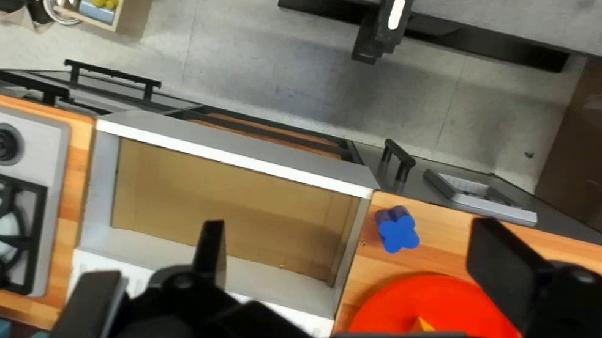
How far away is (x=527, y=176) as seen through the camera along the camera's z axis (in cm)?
108.9

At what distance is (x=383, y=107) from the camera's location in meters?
1.091

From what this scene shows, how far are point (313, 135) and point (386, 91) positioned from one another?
0.664ft

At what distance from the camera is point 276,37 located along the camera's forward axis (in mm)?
1087

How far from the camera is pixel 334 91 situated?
43.16 inches

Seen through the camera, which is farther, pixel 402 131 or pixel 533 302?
pixel 402 131

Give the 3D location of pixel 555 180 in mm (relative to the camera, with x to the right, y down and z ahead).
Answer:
(526, 25, 968)

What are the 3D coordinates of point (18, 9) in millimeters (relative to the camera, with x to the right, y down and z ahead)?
(-692, -391, 1075)

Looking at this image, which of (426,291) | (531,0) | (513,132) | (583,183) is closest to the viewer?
(531,0)

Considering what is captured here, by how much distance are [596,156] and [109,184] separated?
32.71 inches

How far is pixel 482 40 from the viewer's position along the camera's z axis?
3.356 ft

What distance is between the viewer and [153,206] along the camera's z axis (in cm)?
61.0

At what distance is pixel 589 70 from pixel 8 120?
1091 millimetres

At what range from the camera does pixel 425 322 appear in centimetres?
51.1

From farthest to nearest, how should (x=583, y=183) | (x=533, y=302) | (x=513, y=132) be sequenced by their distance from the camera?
(x=513, y=132), (x=583, y=183), (x=533, y=302)

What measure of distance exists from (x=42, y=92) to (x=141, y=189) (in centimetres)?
18.5

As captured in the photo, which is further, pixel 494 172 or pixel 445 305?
pixel 494 172

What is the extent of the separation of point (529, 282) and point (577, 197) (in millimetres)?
846

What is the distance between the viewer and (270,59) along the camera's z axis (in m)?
1.098

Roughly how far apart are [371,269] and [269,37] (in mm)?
735

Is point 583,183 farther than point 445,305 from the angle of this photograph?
Yes

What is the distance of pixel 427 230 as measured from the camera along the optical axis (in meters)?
0.502

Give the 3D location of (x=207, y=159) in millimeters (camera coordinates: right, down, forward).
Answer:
(-123, -12, 587)
